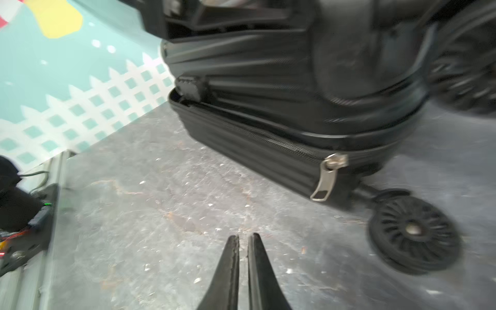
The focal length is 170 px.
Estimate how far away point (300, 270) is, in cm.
17.7
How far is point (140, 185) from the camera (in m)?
0.353
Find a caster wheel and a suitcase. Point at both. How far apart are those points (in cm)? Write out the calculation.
Caster wheel: pixel (414, 236), depth: about 14.2 cm
Suitcase: pixel (300, 91), depth: about 12.6 cm
Difference across the image: about 14.4 cm
Depth difference = 14.2 - 12.6 = 1.6 cm
Straight-line distance = sqrt(difference across the image^2 + depth difference^2) = sqrt(14.4^2 + 1.6^2) = 14.5 cm
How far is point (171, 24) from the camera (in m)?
0.108
